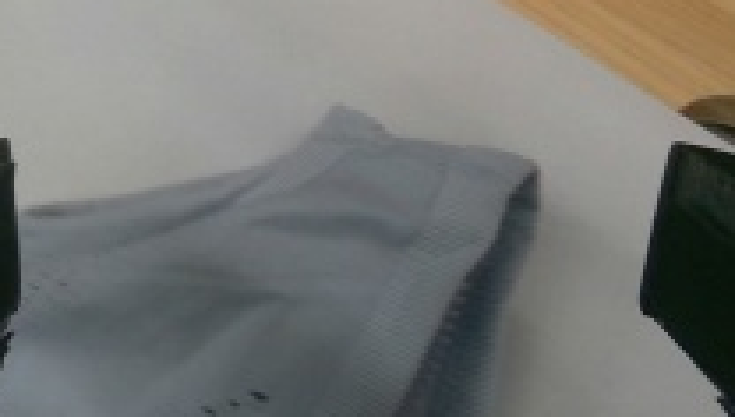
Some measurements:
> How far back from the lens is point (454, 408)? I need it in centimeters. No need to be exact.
About 19 cm.
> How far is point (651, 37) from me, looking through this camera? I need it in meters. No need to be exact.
About 0.27 m.
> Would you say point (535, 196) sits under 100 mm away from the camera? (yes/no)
No.
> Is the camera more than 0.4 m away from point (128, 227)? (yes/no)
No.
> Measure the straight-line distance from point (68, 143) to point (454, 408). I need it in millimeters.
About 129 mm.
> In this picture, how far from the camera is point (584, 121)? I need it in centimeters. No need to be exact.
About 23 cm.
